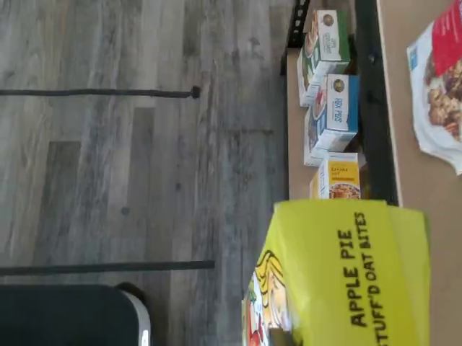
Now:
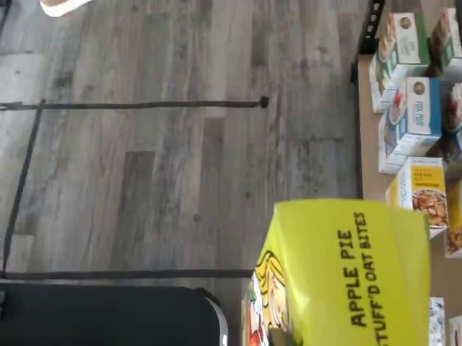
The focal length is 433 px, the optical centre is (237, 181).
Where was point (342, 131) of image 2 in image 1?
[272, 123]
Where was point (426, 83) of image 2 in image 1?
[346, 81]
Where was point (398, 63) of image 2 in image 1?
[320, 59]
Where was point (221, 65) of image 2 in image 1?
[151, 53]
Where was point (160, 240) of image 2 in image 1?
[86, 233]
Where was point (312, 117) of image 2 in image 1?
[243, 108]
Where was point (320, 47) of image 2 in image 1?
[252, 39]
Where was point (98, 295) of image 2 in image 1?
[10, 296]
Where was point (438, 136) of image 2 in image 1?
[355, 132]
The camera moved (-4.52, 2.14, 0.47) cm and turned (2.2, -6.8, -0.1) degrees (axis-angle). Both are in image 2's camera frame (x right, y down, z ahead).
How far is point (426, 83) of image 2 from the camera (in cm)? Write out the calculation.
In image 1: (346, 81)
Lens distortion: small
With the camera's turn undone = (346, 81) rotated by (-2.2, 6.8, 0.1) degrees = (402, 95)
Shift in x = 402 - 426 = -24 px
Pixels from centre = 402 - 237 = 165 px
Depth = (focal length * move right - pixels from centre * move ahead) / shift = (433 * (-4.52) - 165 * 0.47) / (-24) = (-1957.16 - 77.55) / (-24) = -2034.71 / (-24) = 84.8 cm
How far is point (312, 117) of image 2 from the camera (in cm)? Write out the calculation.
In image 1: (243, 108)
Lens distortion: small
With the camera's turn undone = (243, 108) rotated by (-2.2, 6.8, 0.1) degrees = (295, 125)
Shift in x = 295 - 312 = -17 px
Pixels from centre = 295 - 237 = 58 px
Depth = (focal length * move right - pixels from centre * move ahead) / shift = (433 * (-4.52) - 58 * 0.47) / (-17) = (-1957.16 - 27.26) / (-17) = -1984.42 / (-17) = 116.7 cm
